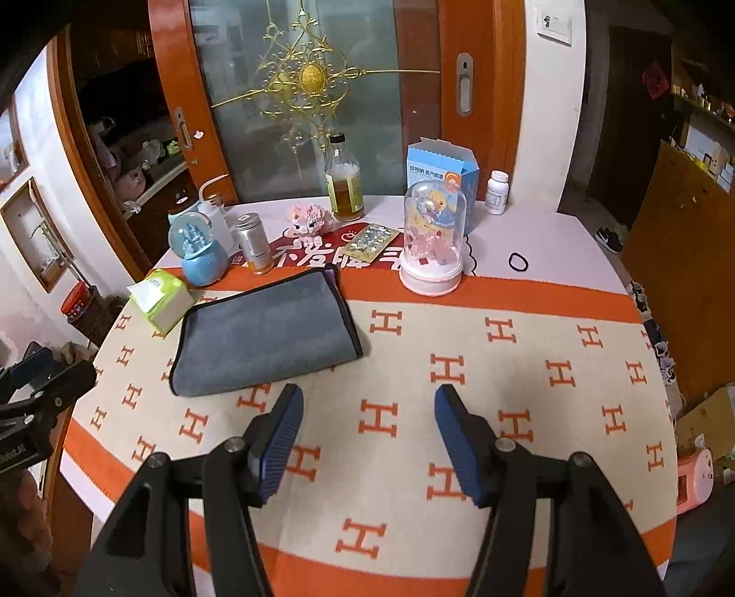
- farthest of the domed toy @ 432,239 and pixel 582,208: Pixel 582,208
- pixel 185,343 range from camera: 40.1 cm
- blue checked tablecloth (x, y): No blue checked tablecloth visible
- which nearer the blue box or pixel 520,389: Pixel 520,389
